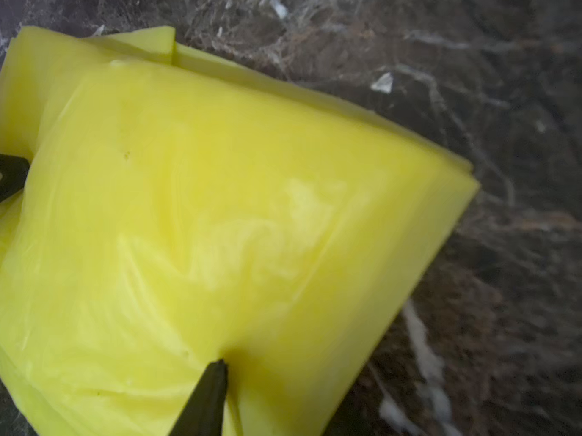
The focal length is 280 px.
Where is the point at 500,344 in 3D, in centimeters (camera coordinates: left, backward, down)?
(-5.7, -8.5, 3.2)

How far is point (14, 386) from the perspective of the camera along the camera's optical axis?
162 millimetres

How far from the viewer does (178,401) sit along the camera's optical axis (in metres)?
0.107

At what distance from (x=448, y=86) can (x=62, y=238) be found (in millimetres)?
160

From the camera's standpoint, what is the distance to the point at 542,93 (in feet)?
0.280

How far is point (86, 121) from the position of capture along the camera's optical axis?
0.396 ft

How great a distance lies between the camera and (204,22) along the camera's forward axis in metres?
0.131

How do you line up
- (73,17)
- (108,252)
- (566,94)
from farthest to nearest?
(73,17) → (108,252) → (566,94)

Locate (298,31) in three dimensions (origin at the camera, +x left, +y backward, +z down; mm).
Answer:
(-2, -113, -69)

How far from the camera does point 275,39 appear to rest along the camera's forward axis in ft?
0.383

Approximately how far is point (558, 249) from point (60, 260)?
17.8cm

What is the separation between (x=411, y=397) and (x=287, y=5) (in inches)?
5.50

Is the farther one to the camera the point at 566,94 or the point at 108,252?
the point at 108,252

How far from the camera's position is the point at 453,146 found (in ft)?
0.302

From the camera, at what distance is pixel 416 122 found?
9.6cm

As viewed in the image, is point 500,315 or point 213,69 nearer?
point 500,315

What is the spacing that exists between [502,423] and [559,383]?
0.017 m
